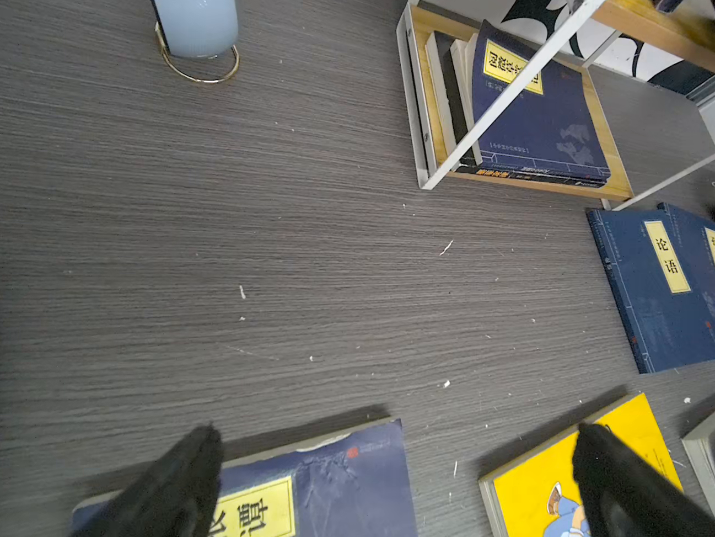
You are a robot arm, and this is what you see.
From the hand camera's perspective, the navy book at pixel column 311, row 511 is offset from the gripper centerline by 15.7 cm down.
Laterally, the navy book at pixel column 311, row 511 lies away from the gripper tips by 5.1 cm to the left.
